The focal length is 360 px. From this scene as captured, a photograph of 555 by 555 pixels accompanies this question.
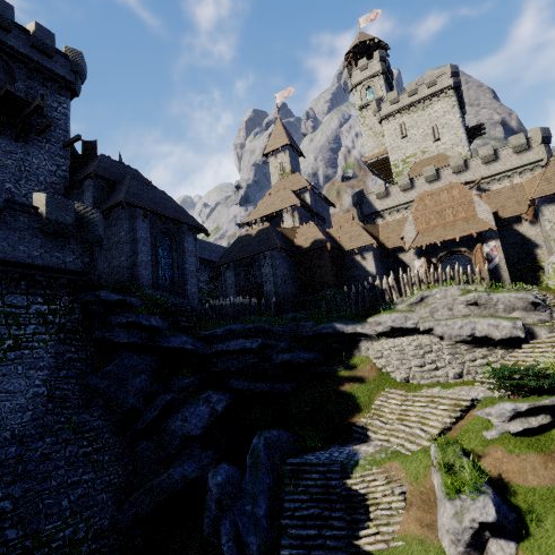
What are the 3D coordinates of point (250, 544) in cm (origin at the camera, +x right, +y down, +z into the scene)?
(-93, 927, 1249)

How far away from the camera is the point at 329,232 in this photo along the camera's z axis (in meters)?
35.4

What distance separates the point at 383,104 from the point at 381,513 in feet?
180

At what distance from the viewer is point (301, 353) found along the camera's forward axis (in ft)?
71.2

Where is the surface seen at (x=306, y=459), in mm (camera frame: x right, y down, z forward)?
(1246, 7869, 15631)

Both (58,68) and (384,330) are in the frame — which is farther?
(58,68)

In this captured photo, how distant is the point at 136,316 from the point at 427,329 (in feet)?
52.0

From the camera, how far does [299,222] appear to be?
36.0 metres

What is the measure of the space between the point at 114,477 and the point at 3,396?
6.04 meters

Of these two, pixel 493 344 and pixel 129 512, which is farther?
pixel 493 344

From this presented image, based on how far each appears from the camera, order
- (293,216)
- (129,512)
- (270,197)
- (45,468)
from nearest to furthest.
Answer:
1. (45,468)
2. (129,512)
3. (293,216)
4. (270,197)

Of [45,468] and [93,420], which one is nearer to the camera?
[45,468]

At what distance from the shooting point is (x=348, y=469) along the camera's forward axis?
14.7 metres

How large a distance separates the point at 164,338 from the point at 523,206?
2838cm

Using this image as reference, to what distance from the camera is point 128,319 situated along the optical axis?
17858 mm

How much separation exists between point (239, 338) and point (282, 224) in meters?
18.5

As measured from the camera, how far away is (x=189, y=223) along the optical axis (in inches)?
983

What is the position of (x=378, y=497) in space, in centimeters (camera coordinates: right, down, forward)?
(368, 800, 1315)

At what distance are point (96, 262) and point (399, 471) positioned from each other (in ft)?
54.6

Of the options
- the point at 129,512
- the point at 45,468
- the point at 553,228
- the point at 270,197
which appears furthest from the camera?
the point at 270,197

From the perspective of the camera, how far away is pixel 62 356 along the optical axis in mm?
16376

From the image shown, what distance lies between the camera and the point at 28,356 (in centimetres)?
1528

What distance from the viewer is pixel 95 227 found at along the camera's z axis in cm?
1849
